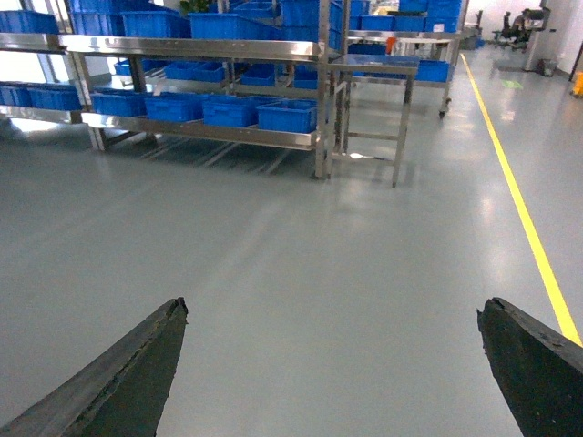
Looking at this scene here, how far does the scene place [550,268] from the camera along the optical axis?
1.74 metres

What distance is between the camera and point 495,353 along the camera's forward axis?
95 mm

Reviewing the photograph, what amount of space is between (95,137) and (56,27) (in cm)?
81.2

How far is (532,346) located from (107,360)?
0.292 feet

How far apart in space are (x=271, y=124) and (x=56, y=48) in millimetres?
1698

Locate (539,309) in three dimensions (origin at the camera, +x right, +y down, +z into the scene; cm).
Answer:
(100.1, 33.9, 150.1)

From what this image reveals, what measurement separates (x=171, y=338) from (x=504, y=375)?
8.0 cm

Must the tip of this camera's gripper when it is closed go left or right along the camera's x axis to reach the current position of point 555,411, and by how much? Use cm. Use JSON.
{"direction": "right", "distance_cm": 4.5}

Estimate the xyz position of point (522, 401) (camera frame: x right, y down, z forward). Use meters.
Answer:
(0.050, 0.039, 0.081)

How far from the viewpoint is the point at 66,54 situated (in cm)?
265.8

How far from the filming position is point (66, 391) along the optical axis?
66mm

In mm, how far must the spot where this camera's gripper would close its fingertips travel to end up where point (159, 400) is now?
48

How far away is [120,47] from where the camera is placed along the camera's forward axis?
8.017ft

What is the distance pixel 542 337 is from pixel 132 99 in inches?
120.94

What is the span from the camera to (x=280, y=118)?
7.896 feet

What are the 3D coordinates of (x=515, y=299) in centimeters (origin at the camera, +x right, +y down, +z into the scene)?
(92.4, 30.6, 154.4)

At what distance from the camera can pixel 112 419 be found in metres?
0.07

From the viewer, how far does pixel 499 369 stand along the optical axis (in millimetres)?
87

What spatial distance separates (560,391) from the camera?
0.245 ft
